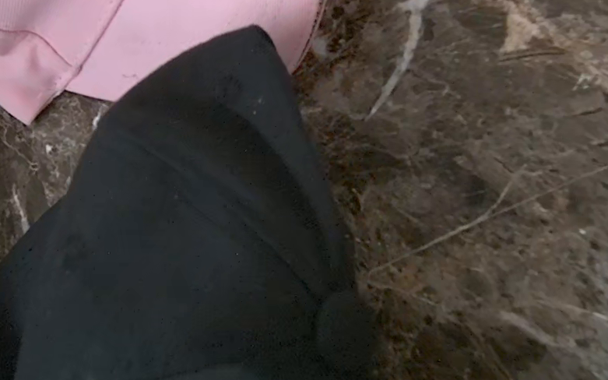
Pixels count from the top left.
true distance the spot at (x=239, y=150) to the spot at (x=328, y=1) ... 105 millimeters.
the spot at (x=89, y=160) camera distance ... 152 millimeters.
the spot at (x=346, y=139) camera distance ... 208 millimeters.
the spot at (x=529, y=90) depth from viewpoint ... 184 millimeters.
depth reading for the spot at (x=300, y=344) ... 127 millimeters.
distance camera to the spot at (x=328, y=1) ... 218 millimeters.
